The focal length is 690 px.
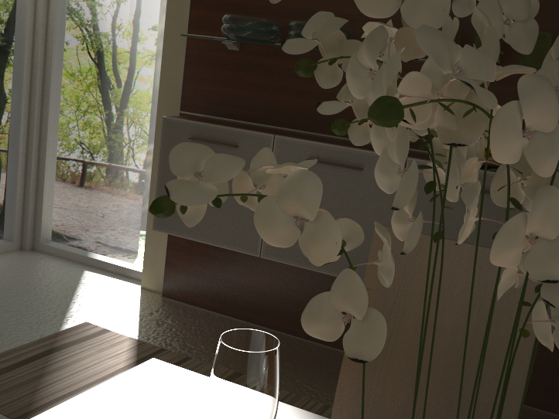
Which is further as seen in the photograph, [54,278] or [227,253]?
[54,278]

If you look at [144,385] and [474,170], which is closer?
[474,170]

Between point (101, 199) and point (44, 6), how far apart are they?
122 centimetres

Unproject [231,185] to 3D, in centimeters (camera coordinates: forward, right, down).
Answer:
(319, -22, -11)

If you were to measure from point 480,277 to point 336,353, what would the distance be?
2.12 metres

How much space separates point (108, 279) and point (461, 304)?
306 centimetres

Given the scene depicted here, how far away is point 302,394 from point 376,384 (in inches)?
62.2

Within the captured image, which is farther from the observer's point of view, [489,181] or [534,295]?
[489,181]

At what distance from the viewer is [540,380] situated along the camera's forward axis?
2980 mm

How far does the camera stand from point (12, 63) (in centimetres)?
414

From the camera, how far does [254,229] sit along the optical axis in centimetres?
316

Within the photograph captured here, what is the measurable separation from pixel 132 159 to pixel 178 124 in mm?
876

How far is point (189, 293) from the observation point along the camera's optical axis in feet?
12.4

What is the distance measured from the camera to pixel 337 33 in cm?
44

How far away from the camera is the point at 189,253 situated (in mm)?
3762

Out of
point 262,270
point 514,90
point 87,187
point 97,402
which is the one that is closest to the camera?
point 97,402

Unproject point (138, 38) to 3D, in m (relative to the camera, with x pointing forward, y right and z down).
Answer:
(3.95, -0.80, -0.98)

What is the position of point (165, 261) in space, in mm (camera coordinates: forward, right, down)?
(3840, -632, 289)

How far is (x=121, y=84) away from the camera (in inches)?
159

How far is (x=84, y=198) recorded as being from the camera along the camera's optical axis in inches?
168

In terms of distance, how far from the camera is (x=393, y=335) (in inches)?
54.4

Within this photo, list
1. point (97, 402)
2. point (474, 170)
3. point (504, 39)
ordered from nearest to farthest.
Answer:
1. point (474, 170)
2. point (504, 39)
3. point (97, 402)

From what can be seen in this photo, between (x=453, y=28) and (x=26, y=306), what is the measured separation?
3.49 m
